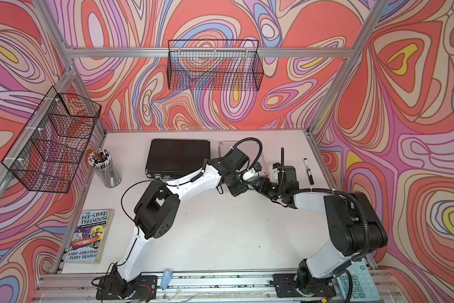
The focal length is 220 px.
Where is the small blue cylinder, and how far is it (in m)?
(167, 275), 0.741 m
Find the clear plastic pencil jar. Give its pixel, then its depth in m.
(100, 158), 0.911 m
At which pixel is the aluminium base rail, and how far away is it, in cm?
(286, 292), 73.8 cm
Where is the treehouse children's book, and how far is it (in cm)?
(92, 233), 83.9 cm
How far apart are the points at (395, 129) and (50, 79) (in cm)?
124.8
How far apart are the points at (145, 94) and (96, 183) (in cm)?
47.9
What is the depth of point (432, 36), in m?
0.62
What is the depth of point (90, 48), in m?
0.90
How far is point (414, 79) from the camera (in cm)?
66.5
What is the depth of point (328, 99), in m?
1.08
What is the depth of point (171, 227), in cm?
57.6
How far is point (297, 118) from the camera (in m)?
1.22
